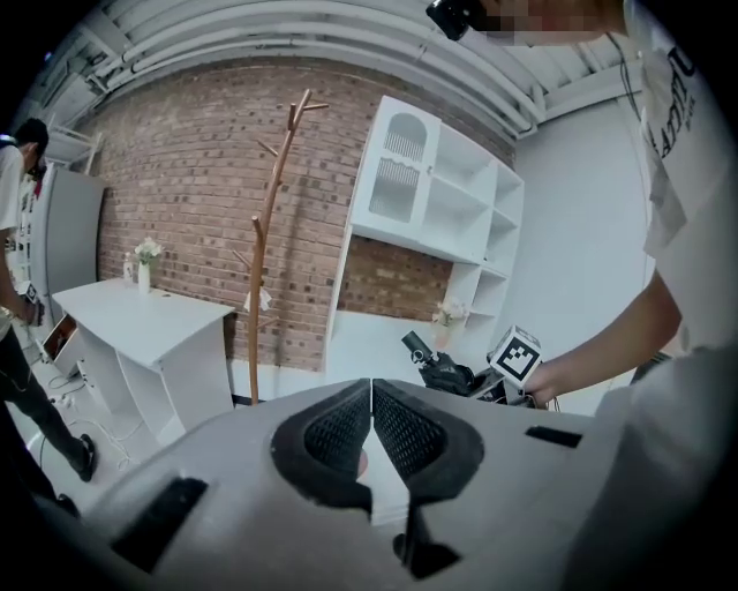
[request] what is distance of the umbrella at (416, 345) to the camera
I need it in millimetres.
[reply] About 339 mm
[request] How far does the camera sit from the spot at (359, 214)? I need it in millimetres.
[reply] About 617 mm
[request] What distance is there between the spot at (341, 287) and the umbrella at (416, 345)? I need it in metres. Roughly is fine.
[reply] About 0.70 m
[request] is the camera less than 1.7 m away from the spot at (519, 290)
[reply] Yep
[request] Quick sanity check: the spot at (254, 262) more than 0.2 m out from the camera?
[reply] Yep
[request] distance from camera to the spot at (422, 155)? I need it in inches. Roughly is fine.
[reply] About 24 in
